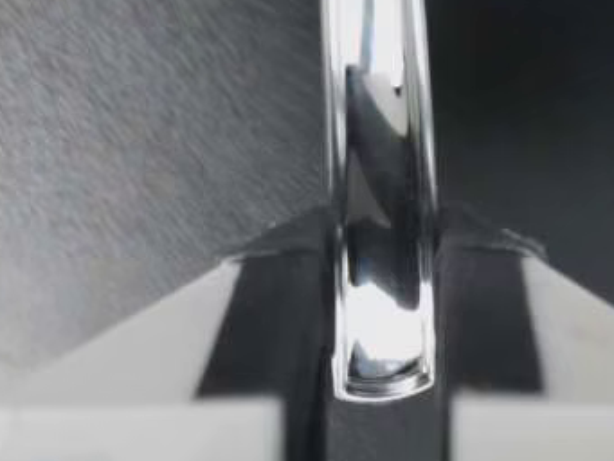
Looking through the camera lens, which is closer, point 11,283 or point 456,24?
point 456,24

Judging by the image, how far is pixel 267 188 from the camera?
0.643 ft

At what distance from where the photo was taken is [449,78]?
0.181m

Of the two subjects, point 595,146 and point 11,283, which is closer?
point 595,146

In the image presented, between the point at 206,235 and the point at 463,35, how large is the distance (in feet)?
0.192

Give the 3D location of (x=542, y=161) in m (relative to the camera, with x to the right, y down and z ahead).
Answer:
(0.038, -0.011, 0.183)

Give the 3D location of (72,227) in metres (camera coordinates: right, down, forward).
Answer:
(-0.042, 0.000, 0.210)

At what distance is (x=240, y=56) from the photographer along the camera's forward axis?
18.7 cm

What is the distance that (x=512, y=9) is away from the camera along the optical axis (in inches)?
6.83

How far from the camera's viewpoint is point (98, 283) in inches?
8.42

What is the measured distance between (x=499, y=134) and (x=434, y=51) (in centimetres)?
1.7

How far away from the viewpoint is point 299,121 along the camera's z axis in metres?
0.190

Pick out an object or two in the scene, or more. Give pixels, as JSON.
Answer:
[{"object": "fork handle", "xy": [370, 67]}]

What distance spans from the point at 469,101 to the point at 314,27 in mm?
27

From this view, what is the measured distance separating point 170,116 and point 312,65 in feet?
0.089

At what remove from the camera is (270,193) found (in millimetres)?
196

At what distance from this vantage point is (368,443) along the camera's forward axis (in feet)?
0.710
